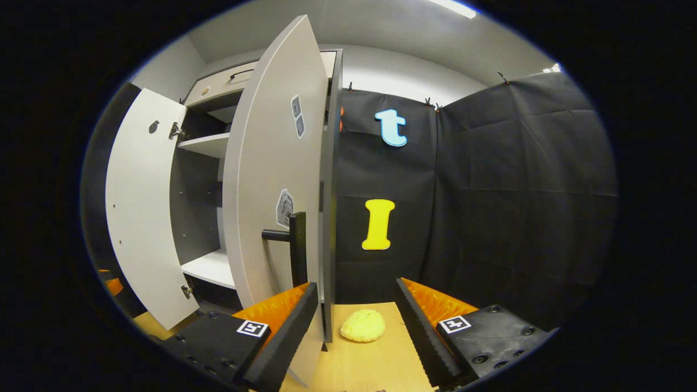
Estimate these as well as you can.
range to point column 459, row 157: 837 millimeters.
point column 462, row 85 depth: 1194 millimeters.
estimated depth of point column 343, row 337: 492 millimeters.
deeper of point column 497, row 197 and point column 430, row 84: Point column 430, row 84.
distance camera to point column 382, row 158: 963 millimeters.
